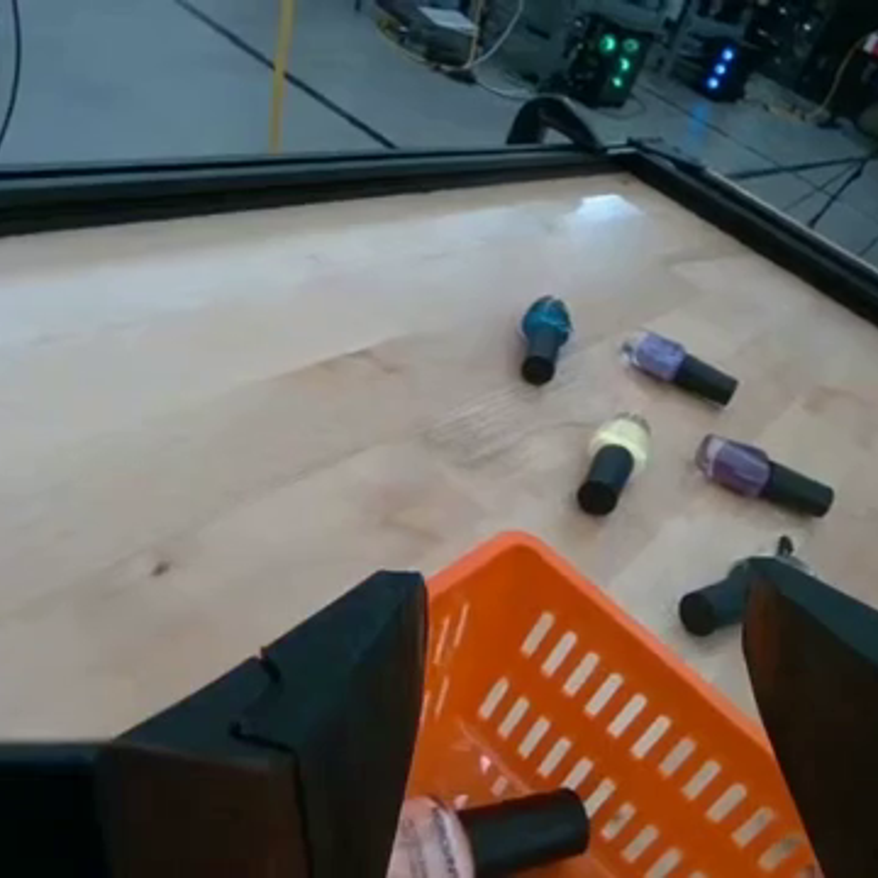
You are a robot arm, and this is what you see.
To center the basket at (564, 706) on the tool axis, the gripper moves 0.3cm right and 7.1cm down.
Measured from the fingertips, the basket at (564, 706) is 9.7cm away.
